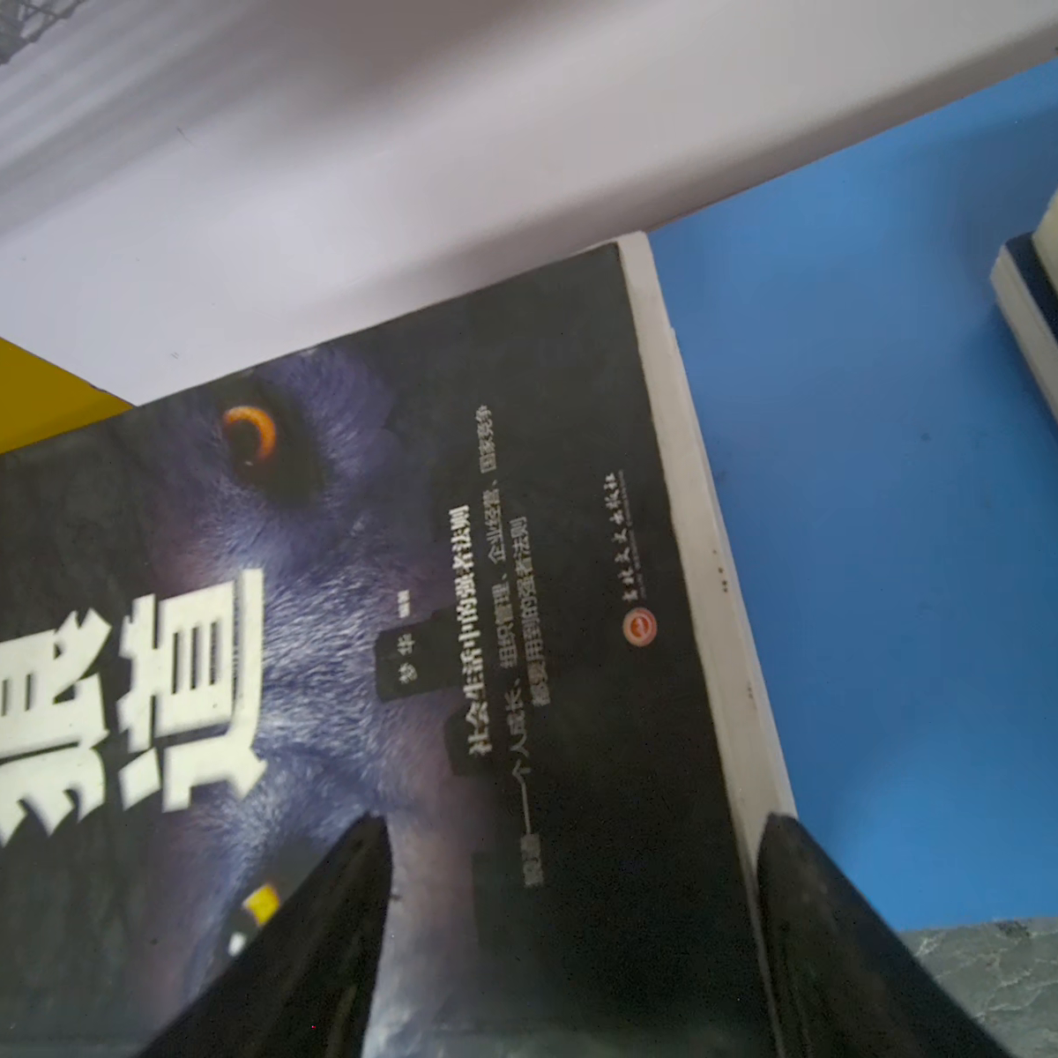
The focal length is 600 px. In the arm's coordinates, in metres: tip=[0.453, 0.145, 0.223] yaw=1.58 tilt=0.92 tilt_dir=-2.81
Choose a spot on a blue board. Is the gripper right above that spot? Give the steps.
Blue board: pixel (1012, 777)
Where the gripper would land: (586, 841)
Offset right in the picture ≈ 0.078 m
Offset up in the picture ≈ 0.008 m
Picture right, in the arm's axes = (cos(yaw), sin(yaw)) = (cos(1.58), sin(1.58)) = (-0.009, 1.000)
Picture up, in the arm's axes = (-sin(yaw), cos(yaw)) = (-1.000, -0.009)
Move = offset right × picture right + offset up × picture up = 0.078 × (-0.009, 1.000) + 0.008 × (-1.000, -0.009) = (-0.009, 0.078) m
Target = tip + move = (0.453, 0.145) + (-0.009, 0.078) = (0.444, 0.223) m
Distance to move = √((-0.009)² + 0.078²) = 0.079 m
Lined up (within 0.02 m)? 0.079 ≥ 0.02, so no
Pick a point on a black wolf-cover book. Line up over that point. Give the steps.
Black wolf-cover book: pixel (312, 597)
Where the gripper would land: (586, 841)
Offset right in the picture ≈ -0.064 m
Offset up in the picture ≈ 0.045 m
Picture right, in the arm's axes = (cos(yaw), sin(yaw)) = (cos(1.58), sin(1.58)) = (-0.009, 1.000)
Picture up, in the arm's axes = (-sin(yaw), cos(yaw)) = (-1.000, -0.009)
Move = offset right × picture right + offset up × picture up = -0.064 × (-0.009, 1.000) + 0.045 × (-1.000, -0.009) = (-0.044, -0.064) m
Target = tip + move = (0.453, 0.145) + (-0.044, -0.064) = (0.409, 0.081) m
Distance to move = √((-0.044)² + (-0.064)²) = 0.078 m
Lined up before moving (within 0.02 m)? 0.078 ≥ 0.02, so no
